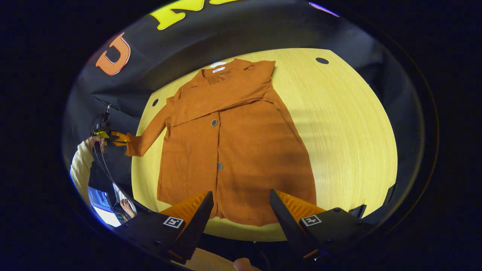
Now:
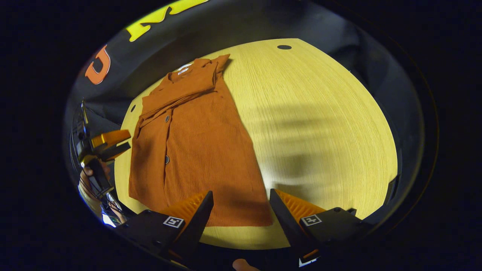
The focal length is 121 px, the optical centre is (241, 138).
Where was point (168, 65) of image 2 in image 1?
[200, 60]
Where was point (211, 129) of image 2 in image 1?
[272, 140]
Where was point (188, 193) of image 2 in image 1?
[246, 198]
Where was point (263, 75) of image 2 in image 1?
[310, 91]
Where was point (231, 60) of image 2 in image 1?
[276, 67]
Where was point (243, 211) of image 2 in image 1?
hidden
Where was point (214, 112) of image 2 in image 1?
[272, 124]
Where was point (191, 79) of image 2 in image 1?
[236, 83]
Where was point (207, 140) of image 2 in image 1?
[268, 150]
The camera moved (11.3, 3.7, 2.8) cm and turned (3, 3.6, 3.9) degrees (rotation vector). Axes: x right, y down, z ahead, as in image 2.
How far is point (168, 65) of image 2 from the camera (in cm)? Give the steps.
Match in image 1: (200, 60)
Lens distortion: too large to triangulate
Estimated depth ≈ 42.0 cm
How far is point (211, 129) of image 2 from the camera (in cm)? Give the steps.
Match in image 1: (272, 140)
Lens distortion: small
Without the rotation = (272, 140) rotated by (-3, -3.6, -3.9) degrees = (264, 144)
Disparity in x = 264 − 211 = 53 px
Pixels from centre = 264 − 241 = 23 px
Depth = (focal length × move right − pixels from centre × move ahead) / disparity = (121 × 11.3 − 23 × 2.8) / 53 = (1367.3 − 64.4) / 53 = 1302.9 / 53 = 24.6 cm
